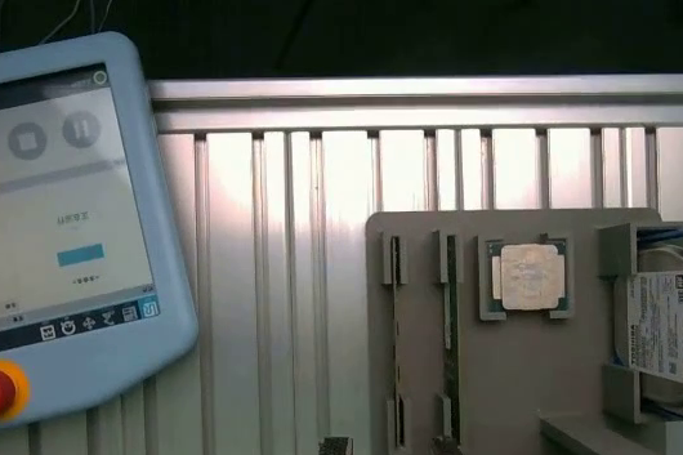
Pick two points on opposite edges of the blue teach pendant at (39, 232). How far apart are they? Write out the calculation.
True size ~ 23.0 cm
Endpoints: (4, 54), (75, 410)
Apparent size = sqrt((75 - 4)**2 + (410 - 54)**2) = 363 px
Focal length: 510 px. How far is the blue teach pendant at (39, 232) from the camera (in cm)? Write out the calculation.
Depth = focal length * true size / apparent size = 510 * 23.0 / 363 = 32.3 cm
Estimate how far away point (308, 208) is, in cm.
35.4
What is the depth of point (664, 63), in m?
1.22
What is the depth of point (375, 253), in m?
0.35
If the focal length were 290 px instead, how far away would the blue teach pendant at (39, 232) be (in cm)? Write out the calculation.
Depth = focal length * true size / apparent size = 290 * 23.0 / 363 = 18.4 cm
